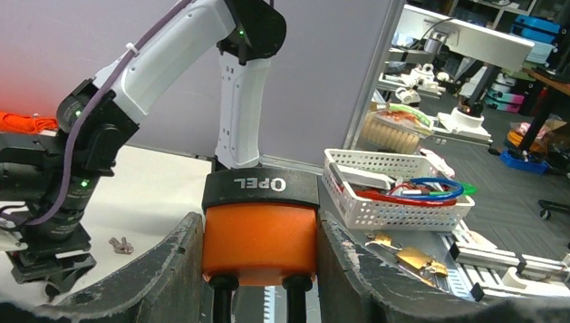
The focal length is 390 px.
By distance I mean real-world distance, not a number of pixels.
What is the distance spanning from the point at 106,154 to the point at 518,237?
282.9cm

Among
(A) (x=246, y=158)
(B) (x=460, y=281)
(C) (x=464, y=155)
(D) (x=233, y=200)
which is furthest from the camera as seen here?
(C) (x=464, y=155)

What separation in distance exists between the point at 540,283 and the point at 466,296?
20.1 cm

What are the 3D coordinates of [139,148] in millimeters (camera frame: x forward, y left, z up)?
(929, 354, 32)

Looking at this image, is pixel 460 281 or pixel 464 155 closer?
pixel 460 281

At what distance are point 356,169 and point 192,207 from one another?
1.381ft

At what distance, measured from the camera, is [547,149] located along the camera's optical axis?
385.7cm

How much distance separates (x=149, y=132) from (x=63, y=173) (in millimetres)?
599

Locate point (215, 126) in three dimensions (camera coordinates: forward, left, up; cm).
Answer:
(99.8, 18.1, 8.9)

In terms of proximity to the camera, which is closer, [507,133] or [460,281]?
[460,281]

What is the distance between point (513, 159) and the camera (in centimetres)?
373.2

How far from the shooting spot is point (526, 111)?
4713 millimetres

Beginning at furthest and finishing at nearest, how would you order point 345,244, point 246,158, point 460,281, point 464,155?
point 464,155 > point 460,281 > point 246,158 > point 345,244

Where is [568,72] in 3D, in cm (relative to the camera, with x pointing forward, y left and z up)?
(357.1, -250.1, 78.8)

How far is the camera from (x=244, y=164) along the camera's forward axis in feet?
2.123

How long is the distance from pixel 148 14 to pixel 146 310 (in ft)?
2.994

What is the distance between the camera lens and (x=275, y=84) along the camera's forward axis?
0.946 meters

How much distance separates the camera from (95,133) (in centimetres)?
42.7

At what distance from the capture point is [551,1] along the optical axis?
442.7 cm

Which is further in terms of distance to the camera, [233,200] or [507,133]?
[507,133]

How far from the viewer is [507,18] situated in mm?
4322

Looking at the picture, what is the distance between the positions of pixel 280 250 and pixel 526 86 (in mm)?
5386

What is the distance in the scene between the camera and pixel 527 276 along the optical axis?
808mm
